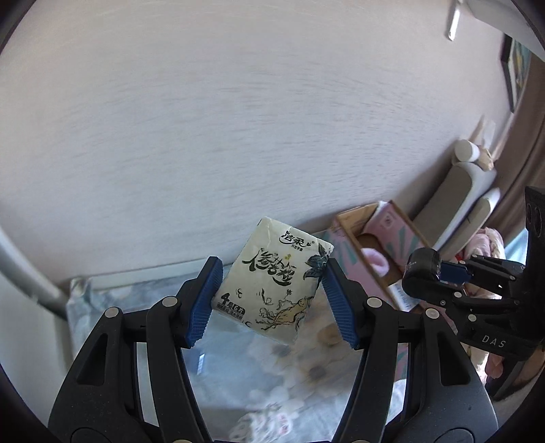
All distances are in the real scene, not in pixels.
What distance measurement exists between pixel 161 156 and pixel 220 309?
0.448 feet

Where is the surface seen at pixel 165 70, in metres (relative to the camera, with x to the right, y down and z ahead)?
(-0.078, -0.105, 0.108)

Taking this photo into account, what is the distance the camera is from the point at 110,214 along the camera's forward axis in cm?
16.1

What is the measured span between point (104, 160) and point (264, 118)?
0.151m

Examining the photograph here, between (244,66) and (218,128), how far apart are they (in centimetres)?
5.9

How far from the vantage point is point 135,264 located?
8.90 inches

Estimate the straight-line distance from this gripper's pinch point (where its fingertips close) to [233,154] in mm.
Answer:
125

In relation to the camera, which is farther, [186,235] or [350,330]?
[186,235]

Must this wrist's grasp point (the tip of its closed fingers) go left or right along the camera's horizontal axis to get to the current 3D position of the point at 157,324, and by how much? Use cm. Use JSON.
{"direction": "left", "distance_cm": 4.2}

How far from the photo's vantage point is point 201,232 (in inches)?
10.06

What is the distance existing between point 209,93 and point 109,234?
0.573 ft

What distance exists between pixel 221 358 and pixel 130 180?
0.233 meters

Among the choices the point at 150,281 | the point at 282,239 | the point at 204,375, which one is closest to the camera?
the point at 282,239

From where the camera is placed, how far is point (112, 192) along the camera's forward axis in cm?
14.9

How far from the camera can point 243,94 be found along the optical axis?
0.516ft

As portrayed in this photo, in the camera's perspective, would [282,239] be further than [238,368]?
No

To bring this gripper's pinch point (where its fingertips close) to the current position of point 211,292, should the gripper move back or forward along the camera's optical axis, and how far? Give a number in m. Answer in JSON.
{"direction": "back", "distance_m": 0.035}

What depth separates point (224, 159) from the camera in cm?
19.7

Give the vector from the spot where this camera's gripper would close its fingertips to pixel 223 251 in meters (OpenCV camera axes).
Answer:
(-0.076, 0.018, 0.177)

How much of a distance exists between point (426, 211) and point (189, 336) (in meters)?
0.629

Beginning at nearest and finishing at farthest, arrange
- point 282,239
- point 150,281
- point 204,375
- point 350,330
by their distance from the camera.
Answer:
point 350,330
point 282,239
point 204,375
point 150,281

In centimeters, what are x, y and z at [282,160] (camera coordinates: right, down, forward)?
(1.0, -6.5, 23.9)

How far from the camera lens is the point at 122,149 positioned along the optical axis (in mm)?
131

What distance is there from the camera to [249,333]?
0.826 feet

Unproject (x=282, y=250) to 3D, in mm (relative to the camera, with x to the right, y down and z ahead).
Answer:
(4, 18, 111)

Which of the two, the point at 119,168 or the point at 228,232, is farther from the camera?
the point at 228,232

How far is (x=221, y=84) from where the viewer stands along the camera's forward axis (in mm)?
141
